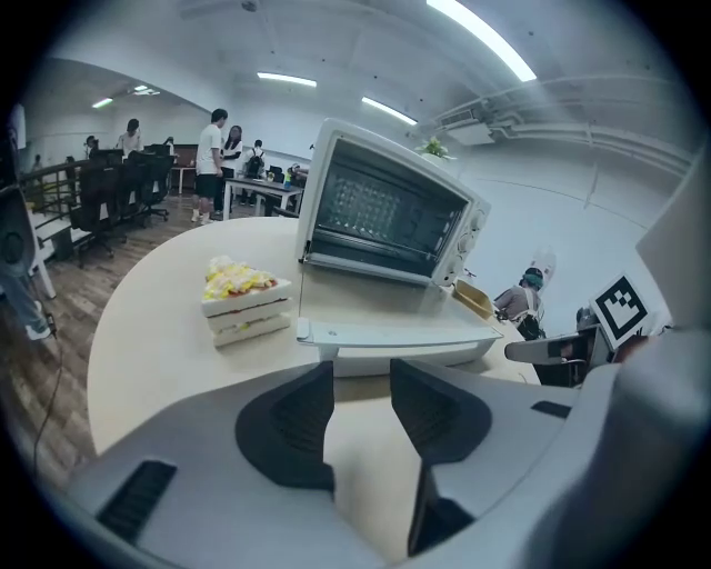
From the camera's viewpoint, the farther of the spot at pixel (501,250) and the spot at pixel (382,335) is the spot at pixel (501,250).
The z-distance from the camera to the spot at pixel (410,229) is 53 cm.
The distance from the camera to the spot at pixel (361,277) is 37 cm.
